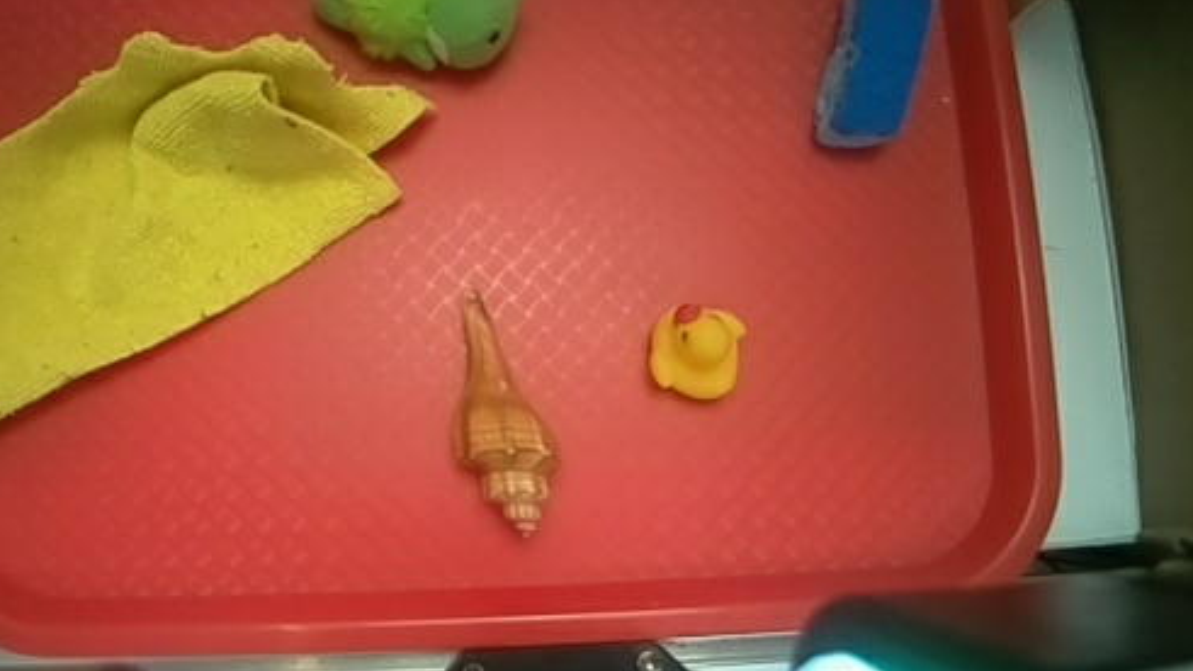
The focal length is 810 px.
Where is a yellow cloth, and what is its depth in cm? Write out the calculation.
Pixel: (132, 227)
Edge pixels: (64, 99), (194, 327)
Apparent size = √((194 − 64)² + (327 − 99)²) = 262 px
True size ≈ 8.6 cm
Depth = focal length × true size ÷ apparent size = 810 × 8.6 ÷ 262 = 26.6 cm
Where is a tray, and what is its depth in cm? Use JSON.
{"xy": [494, 565], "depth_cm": 28.2}
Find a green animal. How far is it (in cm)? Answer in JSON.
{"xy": [414, 1], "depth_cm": 26.9}
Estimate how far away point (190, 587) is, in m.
0.280
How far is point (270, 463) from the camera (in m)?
0.283
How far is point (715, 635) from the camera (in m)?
0.281
